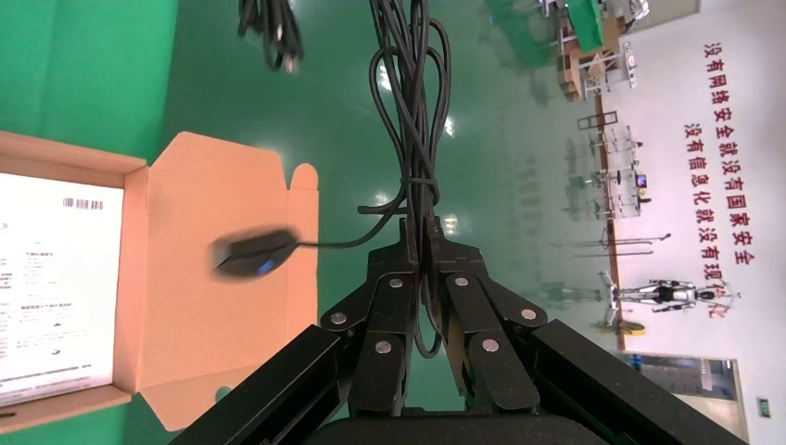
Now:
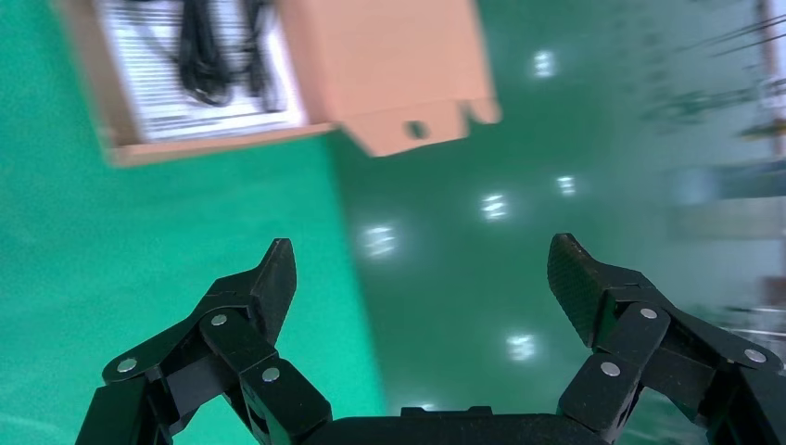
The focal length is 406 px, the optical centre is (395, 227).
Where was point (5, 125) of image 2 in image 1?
out of view
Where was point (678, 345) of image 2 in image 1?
on the gripper
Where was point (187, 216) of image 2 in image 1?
out of view
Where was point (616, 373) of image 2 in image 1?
on the gripper
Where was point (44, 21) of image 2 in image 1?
out of view
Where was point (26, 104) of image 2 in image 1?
out of view
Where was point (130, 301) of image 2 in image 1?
out of view
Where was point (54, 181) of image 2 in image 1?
out of view
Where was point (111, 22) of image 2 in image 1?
out of view
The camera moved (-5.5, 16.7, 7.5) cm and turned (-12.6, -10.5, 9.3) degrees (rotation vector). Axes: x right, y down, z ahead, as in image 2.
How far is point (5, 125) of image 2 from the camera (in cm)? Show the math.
Same point in image 1: out of view, so can't triangulate
Estimated depth ~ 29.6 cm
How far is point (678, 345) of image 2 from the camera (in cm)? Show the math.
Same point in image 1: it moves with the camera, so can't triangulate
Estimated depth ~ 9.7 cm
